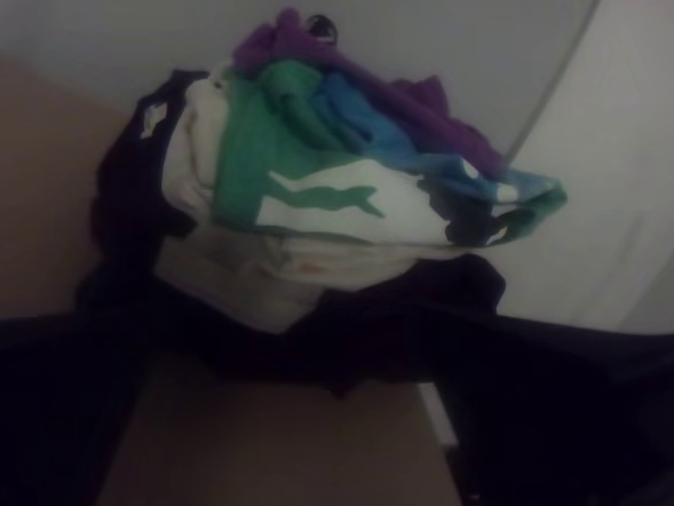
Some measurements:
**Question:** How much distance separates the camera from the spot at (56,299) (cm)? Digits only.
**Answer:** 19.8

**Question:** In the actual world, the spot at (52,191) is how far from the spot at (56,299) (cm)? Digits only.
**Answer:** 12.3

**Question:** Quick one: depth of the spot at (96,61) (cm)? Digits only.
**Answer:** 51.0

